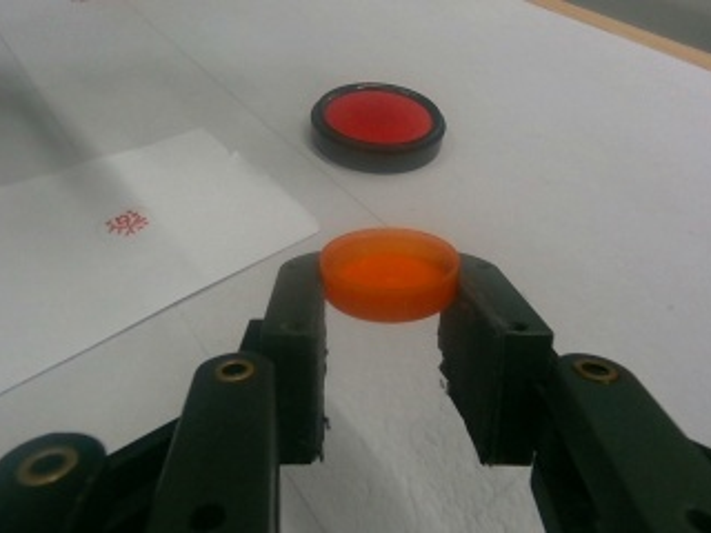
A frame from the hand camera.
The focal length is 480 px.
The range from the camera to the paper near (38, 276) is 17.5 centimetres.
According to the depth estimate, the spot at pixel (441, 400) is 15.3 centimetres from the camera.
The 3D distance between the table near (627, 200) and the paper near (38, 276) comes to 25.6 centimetres.
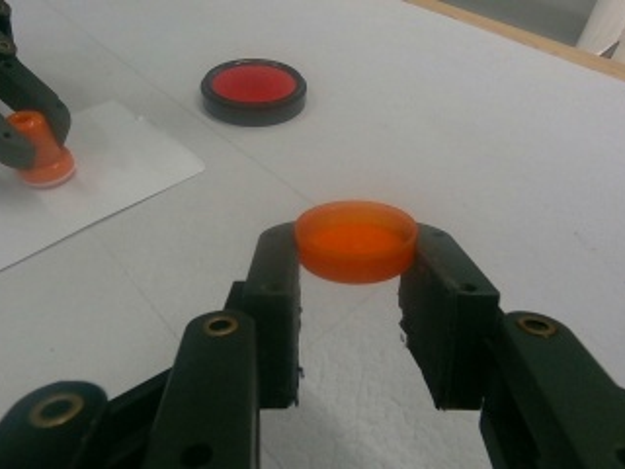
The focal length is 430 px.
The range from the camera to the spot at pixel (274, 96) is 26.7 centimetres.
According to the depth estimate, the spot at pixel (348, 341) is 16.3 centimetres from the camera.
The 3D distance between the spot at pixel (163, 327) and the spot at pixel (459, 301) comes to 12.6 centimetres.
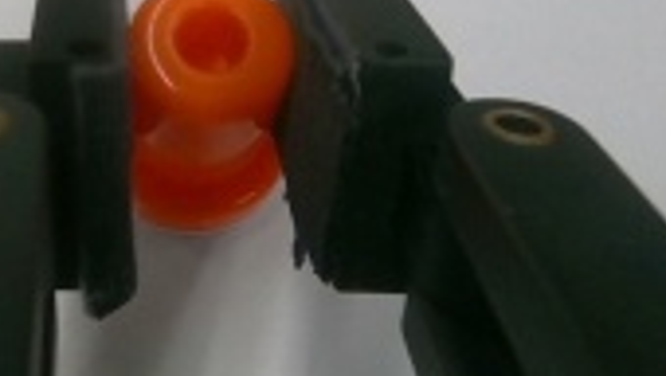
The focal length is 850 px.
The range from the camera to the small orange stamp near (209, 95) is 9.2 centimetres.
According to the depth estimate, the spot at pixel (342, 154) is 8.2 centimetres from the camera.
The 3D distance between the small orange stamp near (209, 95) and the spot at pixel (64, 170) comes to 2.2 centimetres.
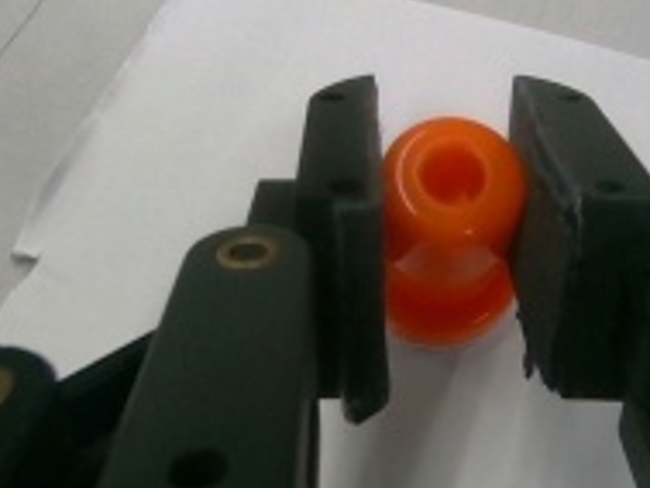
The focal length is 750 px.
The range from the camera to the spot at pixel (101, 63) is 13.9 centimetres.
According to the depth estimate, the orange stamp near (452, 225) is 9.3 centimetres from the camera.
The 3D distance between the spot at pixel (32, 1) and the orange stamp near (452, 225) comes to 10.0 centimetres.
